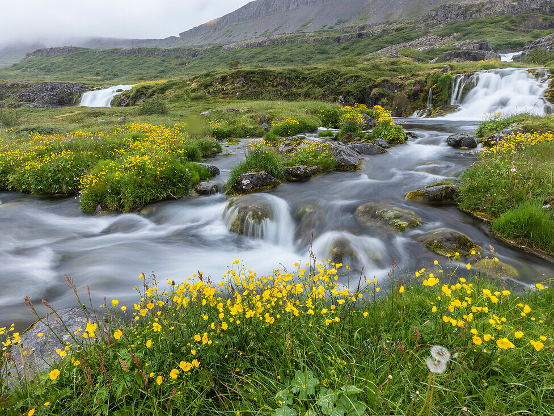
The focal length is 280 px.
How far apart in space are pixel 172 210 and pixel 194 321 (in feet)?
22.3

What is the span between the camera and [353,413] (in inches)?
73.0

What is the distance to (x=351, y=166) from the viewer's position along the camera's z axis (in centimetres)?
1152

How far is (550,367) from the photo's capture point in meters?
1.96

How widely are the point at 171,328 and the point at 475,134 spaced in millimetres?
17891

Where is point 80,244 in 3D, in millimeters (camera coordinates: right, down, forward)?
(-5262, 984, 7588)

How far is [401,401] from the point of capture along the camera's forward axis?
2.03m

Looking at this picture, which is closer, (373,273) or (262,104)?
(373,273)

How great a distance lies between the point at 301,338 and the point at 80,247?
7237mm

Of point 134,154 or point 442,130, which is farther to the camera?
point 442,130

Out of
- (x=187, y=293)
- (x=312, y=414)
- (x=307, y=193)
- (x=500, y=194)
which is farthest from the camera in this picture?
(x=307, y=193)

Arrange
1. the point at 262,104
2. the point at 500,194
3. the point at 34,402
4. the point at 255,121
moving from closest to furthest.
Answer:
the point at 34,402, the point at 500,194, the point at 255,121, the point at 262,104

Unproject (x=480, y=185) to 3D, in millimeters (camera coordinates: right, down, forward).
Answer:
(5472, -612, 7272)

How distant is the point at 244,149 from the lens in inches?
543

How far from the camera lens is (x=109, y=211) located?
932 cm

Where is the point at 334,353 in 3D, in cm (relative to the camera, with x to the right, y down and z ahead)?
(52, 129, 245)

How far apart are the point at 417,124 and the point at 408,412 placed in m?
23.3

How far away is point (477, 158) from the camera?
9.89m

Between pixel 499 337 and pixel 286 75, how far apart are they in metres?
42.7

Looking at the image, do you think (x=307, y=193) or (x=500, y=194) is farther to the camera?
(x=307, y=193)

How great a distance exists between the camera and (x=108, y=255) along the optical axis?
6.97 meters

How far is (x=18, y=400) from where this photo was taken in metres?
2.25

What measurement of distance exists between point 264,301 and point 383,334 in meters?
1.19
